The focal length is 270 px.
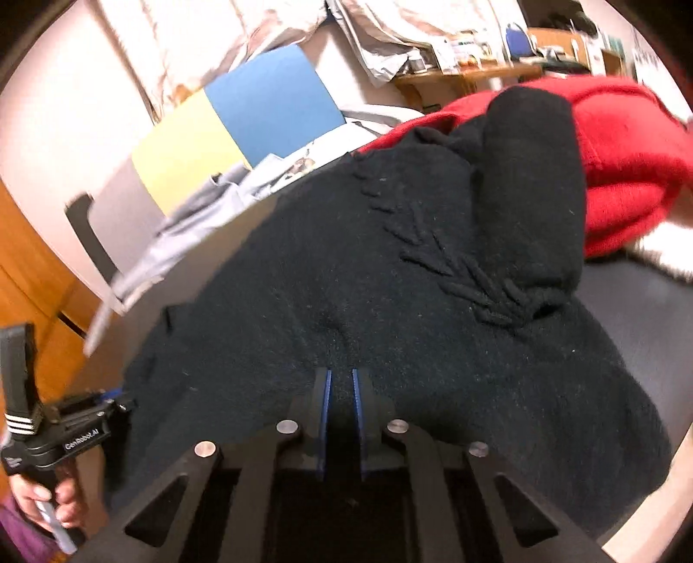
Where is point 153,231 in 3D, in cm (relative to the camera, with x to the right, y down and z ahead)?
(-75.5, -28.1, 85.6)

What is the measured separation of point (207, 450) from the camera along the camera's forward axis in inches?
2.63

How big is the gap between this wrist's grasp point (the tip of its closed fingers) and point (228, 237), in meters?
0.38

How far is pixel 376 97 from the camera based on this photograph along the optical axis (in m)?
0.97

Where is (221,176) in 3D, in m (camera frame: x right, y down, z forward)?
(-0.403, -0.417, 0.766)

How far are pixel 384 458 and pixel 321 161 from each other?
73.6cm

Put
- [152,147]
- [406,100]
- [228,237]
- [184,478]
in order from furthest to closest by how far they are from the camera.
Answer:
[406,100]
[152,147]
[228,237]
[184,478]

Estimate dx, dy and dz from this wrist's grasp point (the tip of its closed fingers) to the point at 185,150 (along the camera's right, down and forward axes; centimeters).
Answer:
(-56.8, -58.5, 60.6)

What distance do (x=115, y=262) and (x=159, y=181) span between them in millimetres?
449

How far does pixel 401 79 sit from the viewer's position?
833mm

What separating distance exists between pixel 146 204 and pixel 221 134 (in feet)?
1.33

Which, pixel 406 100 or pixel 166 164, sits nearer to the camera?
pixel 166 164

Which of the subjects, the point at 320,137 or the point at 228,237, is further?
the point at 320,137

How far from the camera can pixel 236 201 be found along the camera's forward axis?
69.3 cm

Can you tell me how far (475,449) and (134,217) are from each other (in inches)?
47.95

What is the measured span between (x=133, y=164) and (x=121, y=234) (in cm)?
30.7

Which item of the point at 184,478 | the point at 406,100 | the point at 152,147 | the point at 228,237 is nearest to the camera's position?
the point at 184,478

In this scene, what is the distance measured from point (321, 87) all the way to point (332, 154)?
0.38 meters

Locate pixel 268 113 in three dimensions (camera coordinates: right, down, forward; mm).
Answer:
(-257, -660, 746)

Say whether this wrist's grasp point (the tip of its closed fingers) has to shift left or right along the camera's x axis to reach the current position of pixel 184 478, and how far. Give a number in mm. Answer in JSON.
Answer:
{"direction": "left", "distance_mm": 47}

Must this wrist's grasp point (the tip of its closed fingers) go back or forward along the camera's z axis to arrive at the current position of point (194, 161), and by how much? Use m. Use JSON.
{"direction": "forward", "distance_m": 0.638}

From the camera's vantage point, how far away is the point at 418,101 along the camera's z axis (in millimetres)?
980

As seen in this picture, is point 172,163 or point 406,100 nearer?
point 172,163

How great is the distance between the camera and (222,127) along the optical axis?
73.0cm

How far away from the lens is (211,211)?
0.74 m

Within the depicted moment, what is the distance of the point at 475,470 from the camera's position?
2.26 inches

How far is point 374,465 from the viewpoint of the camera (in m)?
0.07
